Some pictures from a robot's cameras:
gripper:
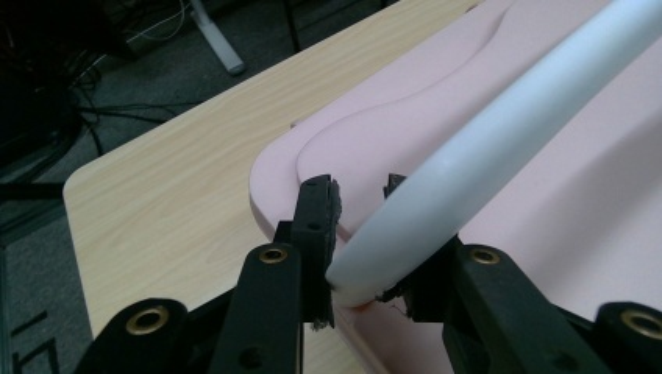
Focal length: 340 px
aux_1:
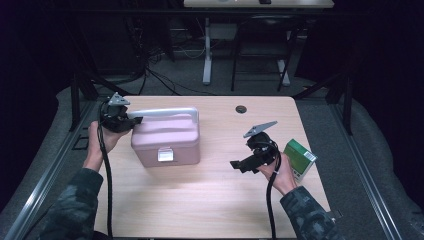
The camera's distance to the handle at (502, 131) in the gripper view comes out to 6.4 cm.
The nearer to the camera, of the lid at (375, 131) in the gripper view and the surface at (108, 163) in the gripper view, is the lid at (375, 131) in the gripper view.
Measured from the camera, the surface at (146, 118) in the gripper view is 129.0 cm away.
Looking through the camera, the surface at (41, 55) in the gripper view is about 136.9 cm away.
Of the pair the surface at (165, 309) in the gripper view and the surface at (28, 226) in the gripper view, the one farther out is the surface at (28, 226) in the gripper view.
